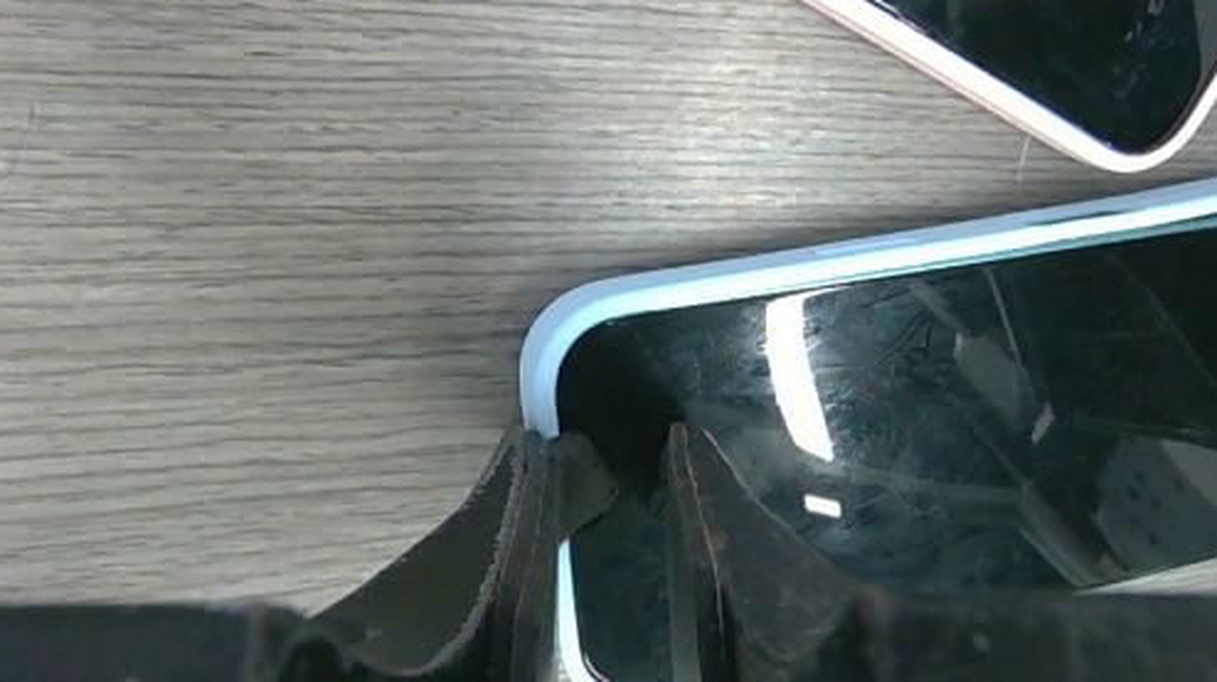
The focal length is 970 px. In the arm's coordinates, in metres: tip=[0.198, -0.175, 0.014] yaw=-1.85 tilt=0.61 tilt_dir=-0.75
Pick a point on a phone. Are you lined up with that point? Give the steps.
Phone: pixel (1028, 400)
Going straight down, the gripper lands at: (614, 444)
Gap right in the image ≈ 0.077 m
Gap up in the image ≈ -0.002 m
Image right, in the arm's axes = (cos(yaw), sin(yaw)) = (cos(-1.85), sin(-1.85)) = (-0.276, -0.961)
Image up, in the arm's axes = (-sin(yaw), cos(yaw)) = (0.961, -0.276)
Move = gap right × image right + gap up × image up = 0.077 × (-0.276, -0.961) + (-0.002) × (0.961, -0.276) = (-0.023, -0.073) m
New position = tip + move = (0.198, -0.175) + (-0.023, -0.073) = (0.175, -0.248) m
Length of the move = √((-0.023)² + (-0.073)²) = 0.077 m
Lined up (within 0.02 m)? 0.077 ≥ 0.02, so no
